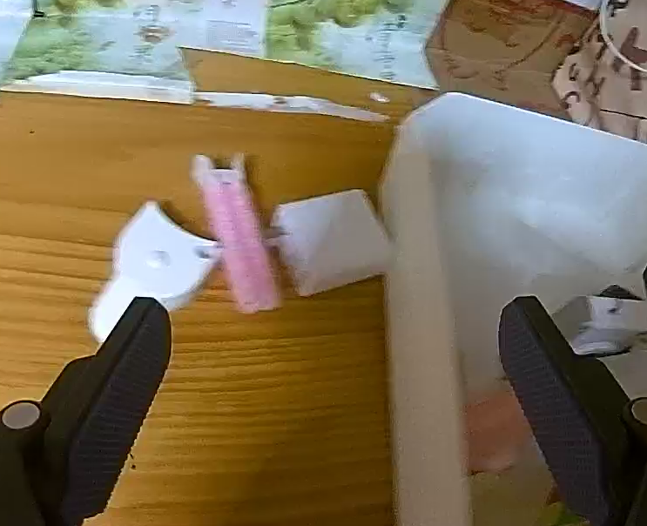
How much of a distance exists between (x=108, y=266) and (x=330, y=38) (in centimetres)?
28.7

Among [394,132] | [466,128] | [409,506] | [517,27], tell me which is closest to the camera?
[409,506]

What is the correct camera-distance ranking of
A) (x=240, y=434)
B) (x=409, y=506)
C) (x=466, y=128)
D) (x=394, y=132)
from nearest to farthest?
(x=409, y=506) → (x=240, y=434) → (x=466, y=128) → (x=394, y=132)

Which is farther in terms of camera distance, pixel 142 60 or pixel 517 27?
pixel 517 27

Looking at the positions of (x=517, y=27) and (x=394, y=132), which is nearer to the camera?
(x=394, y=132)

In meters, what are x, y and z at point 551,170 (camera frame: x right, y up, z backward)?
(0.177, 0.067, -0.385)

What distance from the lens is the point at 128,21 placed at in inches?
15.73

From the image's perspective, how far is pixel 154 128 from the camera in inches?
14.02

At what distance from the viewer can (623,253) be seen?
410mm

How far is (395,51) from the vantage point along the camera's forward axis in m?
0.467

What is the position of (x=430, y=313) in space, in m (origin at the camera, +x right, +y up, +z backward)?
(0.052, -0.026, -0.258)

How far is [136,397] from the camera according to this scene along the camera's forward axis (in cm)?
9.9

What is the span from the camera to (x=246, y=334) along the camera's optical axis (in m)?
0.304

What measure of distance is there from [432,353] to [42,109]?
30.6 centimetres

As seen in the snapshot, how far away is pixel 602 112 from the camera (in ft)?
1.474

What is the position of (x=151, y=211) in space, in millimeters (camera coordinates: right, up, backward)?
(-101, 28, -302)

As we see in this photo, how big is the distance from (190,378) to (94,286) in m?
0.077

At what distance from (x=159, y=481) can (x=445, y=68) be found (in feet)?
1.387

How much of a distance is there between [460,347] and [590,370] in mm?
252

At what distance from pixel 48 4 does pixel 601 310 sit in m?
0.469

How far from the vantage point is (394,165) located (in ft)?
1.113

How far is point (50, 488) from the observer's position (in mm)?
69

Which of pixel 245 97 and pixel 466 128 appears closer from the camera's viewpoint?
pixel 466 128
